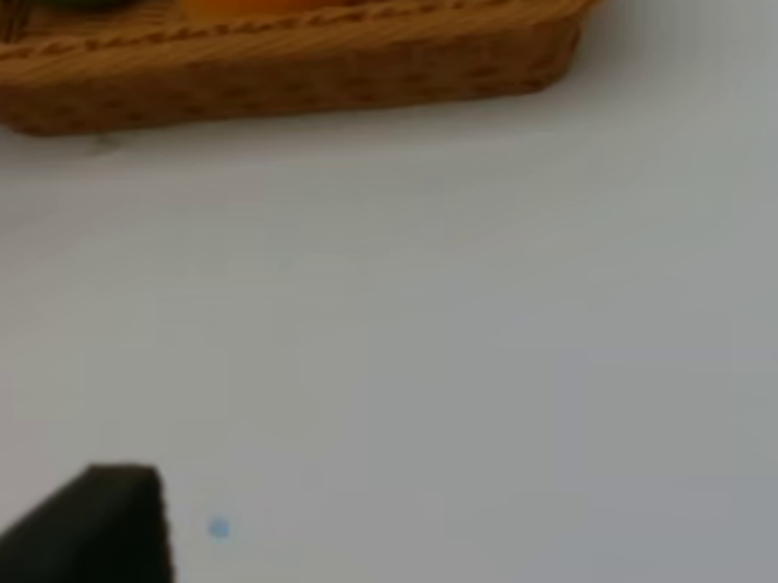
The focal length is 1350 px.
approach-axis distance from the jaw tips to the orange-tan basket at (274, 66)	40.7 centimeters
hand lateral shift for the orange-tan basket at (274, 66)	12.4 centimeters left
